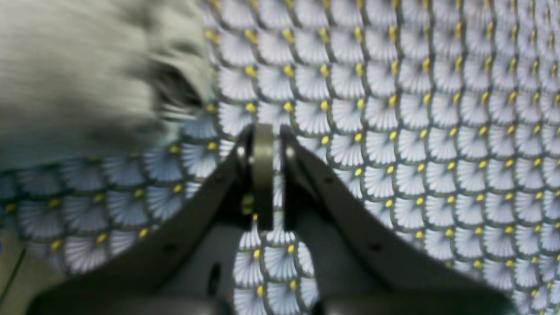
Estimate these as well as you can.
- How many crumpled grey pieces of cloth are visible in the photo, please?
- There is one crumpled grey piece of cloth.
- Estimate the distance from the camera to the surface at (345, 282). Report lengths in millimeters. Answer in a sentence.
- By my estimate, the surface at (345, 282) is 64 mm from the camera.
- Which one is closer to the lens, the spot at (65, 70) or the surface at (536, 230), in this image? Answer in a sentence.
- Of the two, the spot at (65, 70) and the surface at (536, 230), the one nearest the camera is the spot at (65, 70).
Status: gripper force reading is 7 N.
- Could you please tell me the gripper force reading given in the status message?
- 7 N
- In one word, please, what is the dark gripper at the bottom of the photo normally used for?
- Grasping
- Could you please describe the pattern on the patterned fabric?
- Repeating fan or scallop shapes
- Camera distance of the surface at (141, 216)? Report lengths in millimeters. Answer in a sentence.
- By my estimate, the surface at (141, 216) is 181 mm from the camera.
